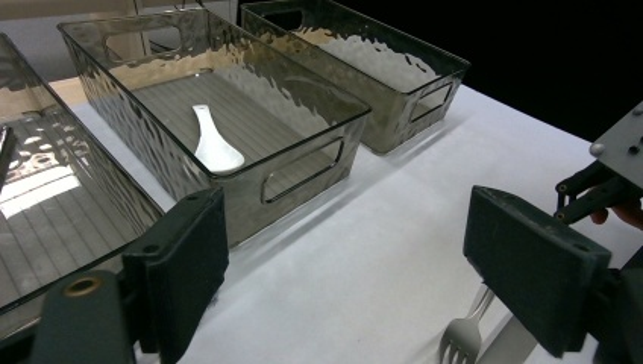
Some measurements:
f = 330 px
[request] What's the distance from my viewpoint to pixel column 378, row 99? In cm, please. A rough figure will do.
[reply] Roughly 33 cm
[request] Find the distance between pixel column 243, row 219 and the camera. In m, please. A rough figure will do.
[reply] Roughly 0.23 m
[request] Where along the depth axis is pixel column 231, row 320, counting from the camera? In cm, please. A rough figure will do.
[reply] Roughly 21 cm
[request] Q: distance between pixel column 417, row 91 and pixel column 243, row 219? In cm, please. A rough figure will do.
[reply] Roughly 21 cm
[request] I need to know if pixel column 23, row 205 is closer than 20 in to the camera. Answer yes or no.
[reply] Yes
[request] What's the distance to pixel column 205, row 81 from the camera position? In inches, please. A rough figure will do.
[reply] Roughly 16 in
